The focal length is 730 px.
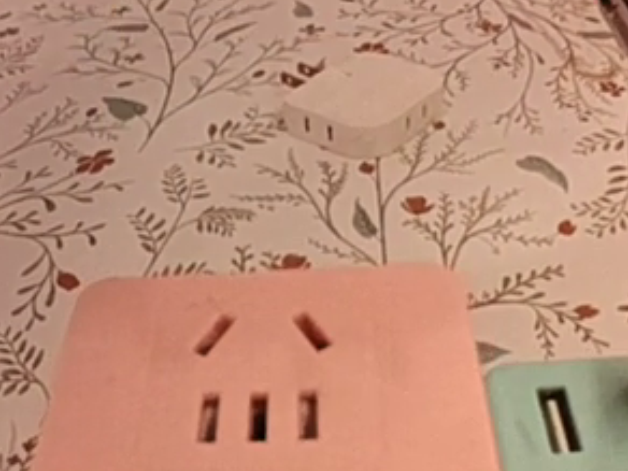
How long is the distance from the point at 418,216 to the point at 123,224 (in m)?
0.11

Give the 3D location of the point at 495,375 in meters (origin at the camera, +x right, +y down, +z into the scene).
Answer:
(0.029, 0.022, 0.112)

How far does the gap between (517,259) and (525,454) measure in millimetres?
155

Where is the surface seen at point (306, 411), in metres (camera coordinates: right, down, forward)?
(-0.001, 0.022, 0.089)

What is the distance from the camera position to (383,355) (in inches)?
3.74

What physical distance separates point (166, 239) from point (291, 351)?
0.18 meters

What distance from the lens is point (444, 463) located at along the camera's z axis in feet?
0.27

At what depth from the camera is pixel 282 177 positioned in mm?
295

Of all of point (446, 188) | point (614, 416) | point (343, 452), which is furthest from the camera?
point (446, 188)

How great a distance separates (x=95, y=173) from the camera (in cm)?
30.6

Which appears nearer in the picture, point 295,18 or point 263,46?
point 263,46

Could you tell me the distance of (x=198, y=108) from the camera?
1.137 feet

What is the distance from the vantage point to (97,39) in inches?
16.82

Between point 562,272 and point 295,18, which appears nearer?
point 562,272

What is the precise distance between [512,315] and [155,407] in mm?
161

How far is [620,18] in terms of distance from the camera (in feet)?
1.54

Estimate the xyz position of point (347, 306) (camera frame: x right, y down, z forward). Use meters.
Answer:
(0.005, 0.010, 0.102)

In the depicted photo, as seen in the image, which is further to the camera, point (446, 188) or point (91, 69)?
point (91, 69)

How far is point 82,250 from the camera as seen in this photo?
26.5cm

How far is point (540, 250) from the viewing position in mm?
252

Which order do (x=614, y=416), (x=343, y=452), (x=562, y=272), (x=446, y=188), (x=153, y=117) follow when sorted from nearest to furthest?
1. (x=343, y=452)
2. (x=614, y=416)
3. (x=562, y=272)
4. (x=446, y=188)
5. (x=153, y=117)

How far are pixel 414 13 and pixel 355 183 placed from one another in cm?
18.7

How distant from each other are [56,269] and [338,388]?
7.52 inches
